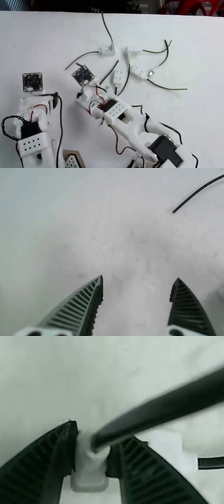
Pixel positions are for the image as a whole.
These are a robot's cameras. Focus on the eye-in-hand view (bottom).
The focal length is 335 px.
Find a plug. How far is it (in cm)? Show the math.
Position in the image: (88, 465)
Endpoints: (74, 461), (105, 462)
Size in the image = sqrt((105 - 74)^2 + (462 - 461)^2) = 31 px
Physical size: about 1.2 cm
Depth = focal length * physical size / size in the image = 335 * 1.2 / 31 = 13.0 cm
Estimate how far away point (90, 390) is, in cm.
17.7
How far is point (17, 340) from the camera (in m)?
0.186
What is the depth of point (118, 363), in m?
0.182
